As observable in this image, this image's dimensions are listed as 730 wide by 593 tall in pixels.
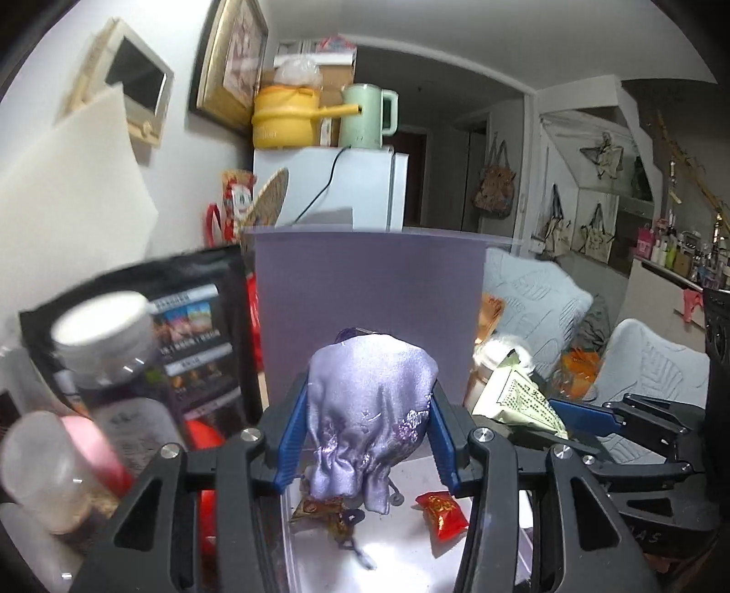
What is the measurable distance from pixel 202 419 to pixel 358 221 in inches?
31.43

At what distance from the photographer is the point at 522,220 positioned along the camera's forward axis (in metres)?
1.647

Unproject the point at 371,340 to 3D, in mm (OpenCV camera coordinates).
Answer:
(3, 13, 114)

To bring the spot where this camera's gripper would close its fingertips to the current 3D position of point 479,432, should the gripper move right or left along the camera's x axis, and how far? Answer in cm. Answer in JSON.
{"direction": "right", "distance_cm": 3.5}

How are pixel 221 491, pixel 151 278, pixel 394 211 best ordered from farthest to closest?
pixel 394 211
pixel 151 278
pixel 221 491

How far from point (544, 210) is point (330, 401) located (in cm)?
215.0

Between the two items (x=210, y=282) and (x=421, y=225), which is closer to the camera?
(x=210, y=282)

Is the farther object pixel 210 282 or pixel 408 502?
pixel 408 502

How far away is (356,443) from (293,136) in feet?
2.905

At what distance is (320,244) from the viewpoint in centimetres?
22.6

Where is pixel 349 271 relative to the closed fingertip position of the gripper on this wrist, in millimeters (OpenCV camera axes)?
(-12, -66, 108)

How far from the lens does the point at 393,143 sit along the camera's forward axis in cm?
329.5

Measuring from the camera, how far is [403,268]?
0.816 feet

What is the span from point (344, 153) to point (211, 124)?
0.428 m

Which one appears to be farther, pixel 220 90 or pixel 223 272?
pixel 220 90

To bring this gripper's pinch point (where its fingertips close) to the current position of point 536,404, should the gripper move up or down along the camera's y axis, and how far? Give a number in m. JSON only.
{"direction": "down", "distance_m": 0.020}

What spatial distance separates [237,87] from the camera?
56.1cm

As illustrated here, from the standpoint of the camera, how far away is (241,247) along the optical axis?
0.776 ft

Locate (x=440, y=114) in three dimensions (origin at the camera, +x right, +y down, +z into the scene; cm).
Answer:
(85.4, -215.0, 246.6)

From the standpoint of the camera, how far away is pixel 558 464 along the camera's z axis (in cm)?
5.4

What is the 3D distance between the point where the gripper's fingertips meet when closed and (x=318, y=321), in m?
0.124

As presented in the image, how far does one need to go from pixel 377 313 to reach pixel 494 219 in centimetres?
222.2

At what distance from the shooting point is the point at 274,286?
9.01 inches

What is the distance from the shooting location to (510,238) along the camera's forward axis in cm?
182.6

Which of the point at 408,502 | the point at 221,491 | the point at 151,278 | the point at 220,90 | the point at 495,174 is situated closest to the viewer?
the point at 221,491

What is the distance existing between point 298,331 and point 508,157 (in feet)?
7.364

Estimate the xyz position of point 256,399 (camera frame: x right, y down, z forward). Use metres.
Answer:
(-0.116, 0.099, 0.278)
